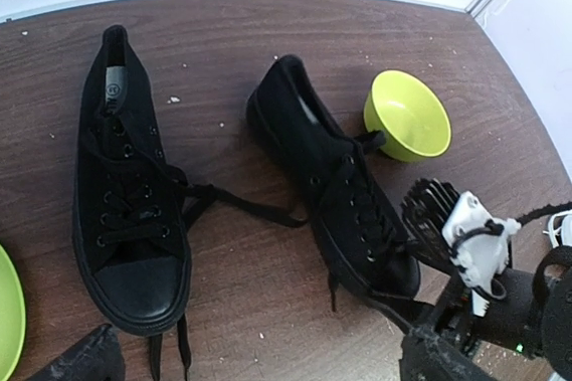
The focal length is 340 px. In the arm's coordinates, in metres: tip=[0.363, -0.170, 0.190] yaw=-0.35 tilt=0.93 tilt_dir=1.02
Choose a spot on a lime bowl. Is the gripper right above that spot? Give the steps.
Lime bowl: at (409, 114)
Going straight down, the gripper lands at: (203, 338)
Offset right in the picture: about 0.233 m
Offset up in the picture: about 0.252 m
Picture right, in the arm's axes = (cos(yaw), sin(yaw)) = (cos(-0.35), sin(-0.35)) = (0.939, -0.343)
Picture up, in the arm's axes = (-sin(yaw), cos(yaw)) = (0.343, 0.939)
Move = offset right * picture right + offset up * picture up = 0.233 * (0.939, -0.343) + 0.252 * (0.343, 0.939) = (0.305, 0.157) m
New position = tip + move = (0.363, -0.170) + (0.305, 0.157) = (0.668, -0.013) m
Length of the move = sqrt(0.305^2 + 0.157^2) = 0.343 m
Lined up (within 0.02 m)? 0.343 >= 0.02, so no
